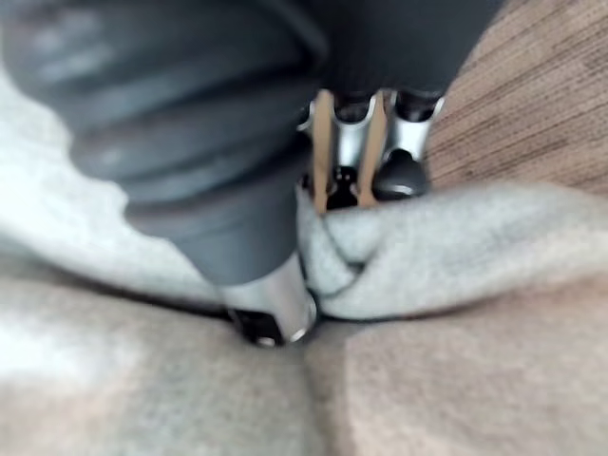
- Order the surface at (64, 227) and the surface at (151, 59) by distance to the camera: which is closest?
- the surface at (151, 59)
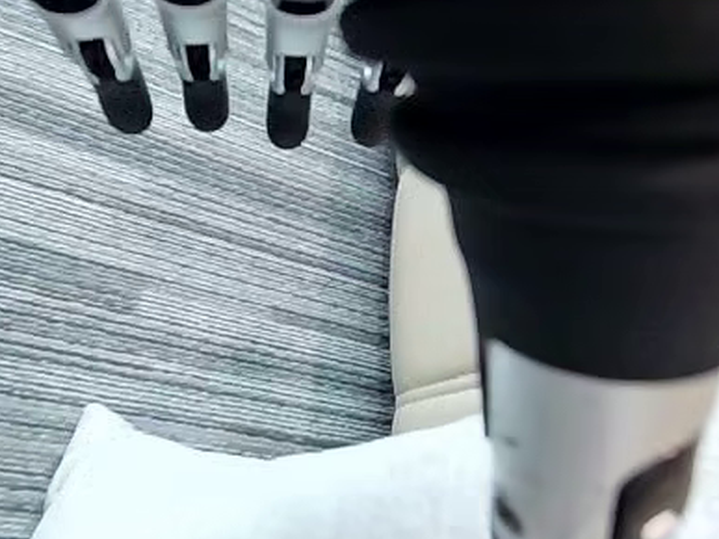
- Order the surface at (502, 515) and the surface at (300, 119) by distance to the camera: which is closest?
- the surface at (502, 515)
